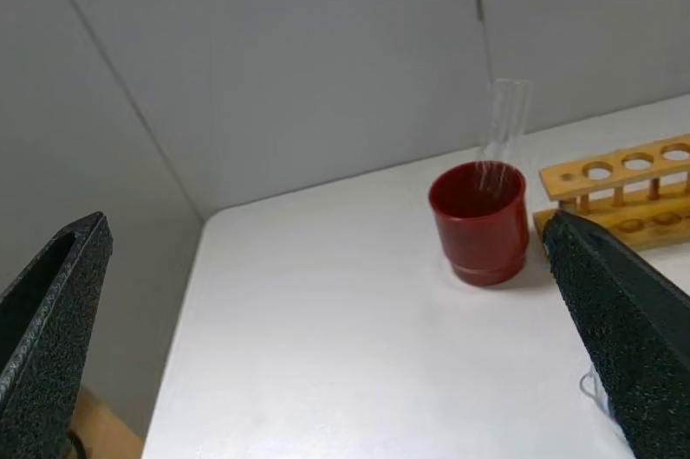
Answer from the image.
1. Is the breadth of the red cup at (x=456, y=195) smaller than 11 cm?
yes
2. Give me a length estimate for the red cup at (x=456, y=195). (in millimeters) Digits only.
113
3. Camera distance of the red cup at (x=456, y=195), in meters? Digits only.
0.523
